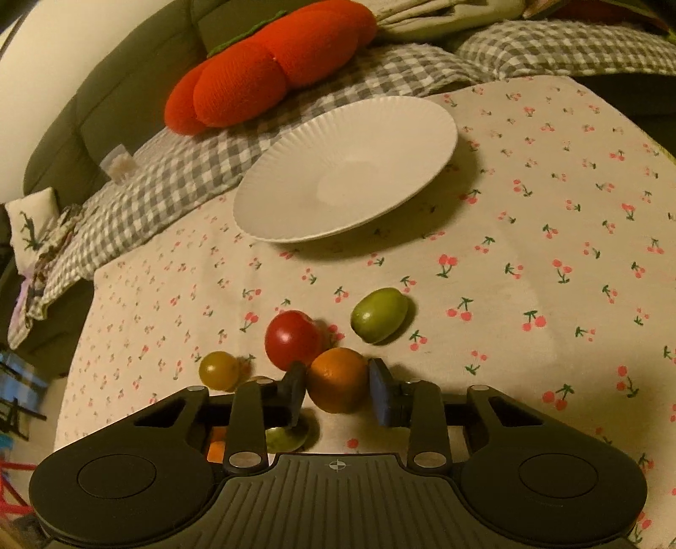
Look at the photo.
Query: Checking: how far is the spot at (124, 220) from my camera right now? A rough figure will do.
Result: Looks like 43 cm.
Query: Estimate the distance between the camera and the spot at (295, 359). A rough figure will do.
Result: I'd say 19 cm.
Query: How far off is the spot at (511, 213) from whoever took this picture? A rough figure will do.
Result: 20 cm from the camera.
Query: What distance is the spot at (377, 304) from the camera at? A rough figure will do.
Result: It's 18 cm away.
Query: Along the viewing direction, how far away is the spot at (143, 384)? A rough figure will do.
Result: It's roughly 26 cm from the lens.
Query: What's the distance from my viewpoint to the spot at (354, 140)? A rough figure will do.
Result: I'd estimate 31 cm.
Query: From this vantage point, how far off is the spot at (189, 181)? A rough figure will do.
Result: About 39 cm from the camera.
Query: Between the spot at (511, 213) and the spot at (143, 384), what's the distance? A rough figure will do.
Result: I get 36 cm.
